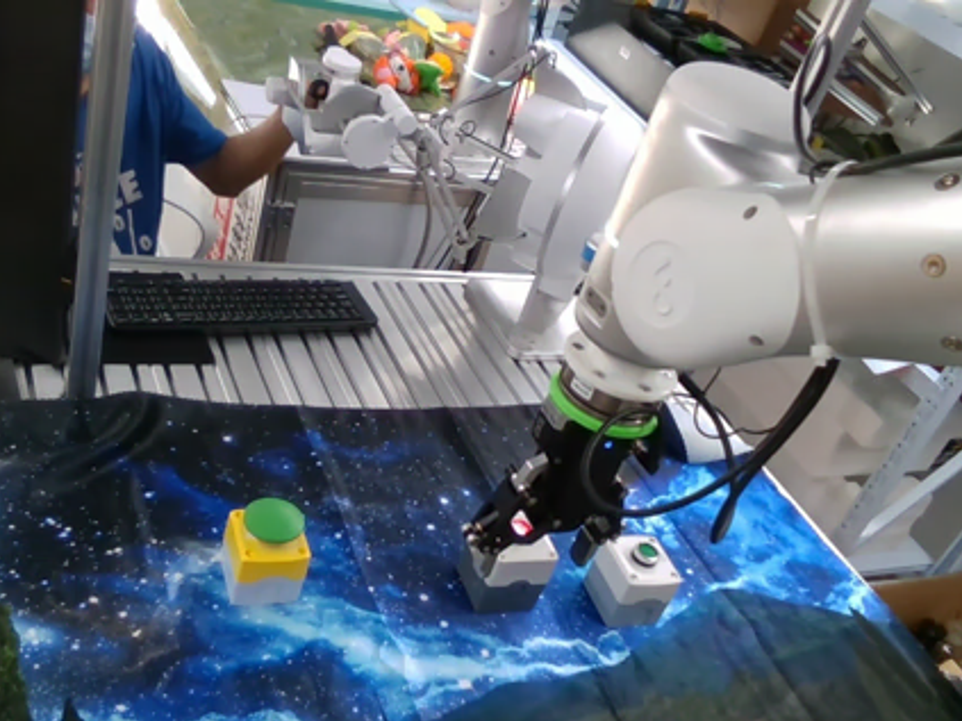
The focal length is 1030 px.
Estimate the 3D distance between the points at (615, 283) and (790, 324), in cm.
11.1
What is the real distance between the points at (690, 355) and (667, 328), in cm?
1.9
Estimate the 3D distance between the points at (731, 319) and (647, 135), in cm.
21.6
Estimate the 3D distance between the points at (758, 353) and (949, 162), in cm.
12.7
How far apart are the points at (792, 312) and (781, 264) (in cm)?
2.4
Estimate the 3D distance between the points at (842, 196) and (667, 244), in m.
0.093
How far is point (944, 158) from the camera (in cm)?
46.0
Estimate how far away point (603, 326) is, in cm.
73.7
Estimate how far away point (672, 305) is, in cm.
54.6
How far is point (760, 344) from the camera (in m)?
0.521
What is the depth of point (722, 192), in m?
0.535
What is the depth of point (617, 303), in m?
0.581
